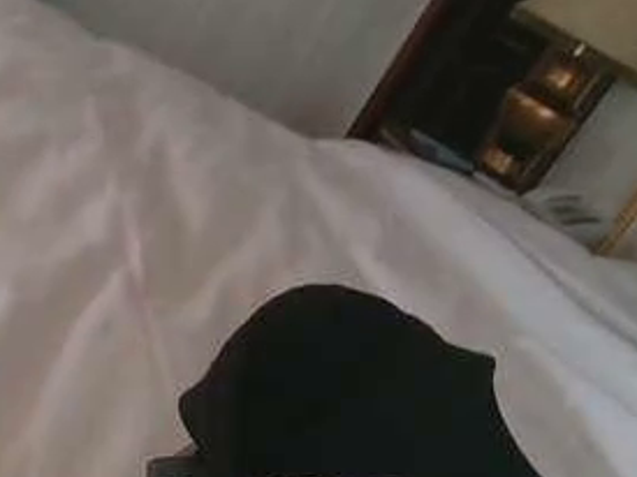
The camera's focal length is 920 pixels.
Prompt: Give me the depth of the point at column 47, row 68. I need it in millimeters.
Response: Maybe 1084mm.

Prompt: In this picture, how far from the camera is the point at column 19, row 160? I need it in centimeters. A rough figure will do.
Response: 81cm.

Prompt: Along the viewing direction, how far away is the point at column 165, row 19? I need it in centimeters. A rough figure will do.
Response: The point at column 165, row 19 sits about 346cm away.

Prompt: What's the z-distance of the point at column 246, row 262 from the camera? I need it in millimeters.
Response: Roughly 926mm.

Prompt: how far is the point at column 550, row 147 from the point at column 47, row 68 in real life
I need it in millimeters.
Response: approx 1863mm

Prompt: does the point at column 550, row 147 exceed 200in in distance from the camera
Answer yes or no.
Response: no

